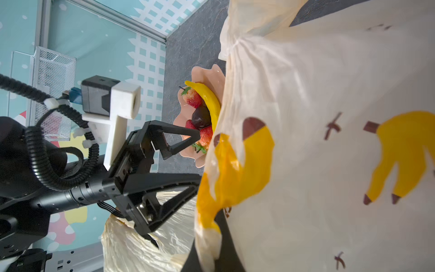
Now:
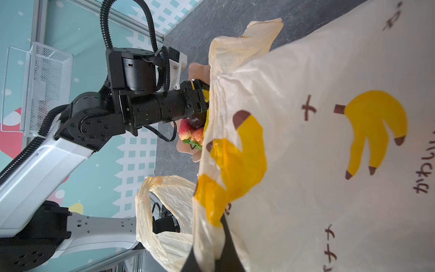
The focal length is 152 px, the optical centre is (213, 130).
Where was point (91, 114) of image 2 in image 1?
moved
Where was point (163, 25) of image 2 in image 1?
[165, 26]
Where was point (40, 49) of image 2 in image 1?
[43, 54]
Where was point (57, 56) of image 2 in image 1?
[60, 60]
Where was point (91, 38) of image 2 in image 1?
[94, 40]
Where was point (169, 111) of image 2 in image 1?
moved
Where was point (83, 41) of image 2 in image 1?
[86, 43]
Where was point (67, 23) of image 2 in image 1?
[71, 25]
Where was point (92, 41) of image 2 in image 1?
[95, 43]
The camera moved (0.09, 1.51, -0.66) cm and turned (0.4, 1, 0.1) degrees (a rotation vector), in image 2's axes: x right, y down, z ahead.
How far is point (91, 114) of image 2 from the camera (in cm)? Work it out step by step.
Same point in image 1: it moved, so can't triangulate
Depth: about 23.0 cm
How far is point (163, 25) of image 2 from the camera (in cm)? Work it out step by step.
Same point in image 1: (165, 26)
Lens distortion: small, but non-square pixels can throw off triangulation
Depth: about 72.7 cm
